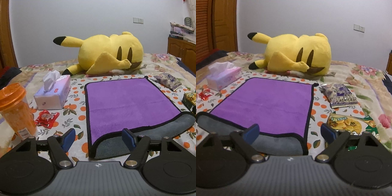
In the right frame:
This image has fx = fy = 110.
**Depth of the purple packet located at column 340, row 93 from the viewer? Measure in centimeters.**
approx. 36.7 cm

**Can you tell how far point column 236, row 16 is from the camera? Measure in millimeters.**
approx. 1361 mm

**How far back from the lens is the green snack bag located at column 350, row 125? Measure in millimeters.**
approx. 229 mm

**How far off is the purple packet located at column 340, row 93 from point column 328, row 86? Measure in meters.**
approx. 0.053 m

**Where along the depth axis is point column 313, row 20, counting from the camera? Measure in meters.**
approx. 1.259 m

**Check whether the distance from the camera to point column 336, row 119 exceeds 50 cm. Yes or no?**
no

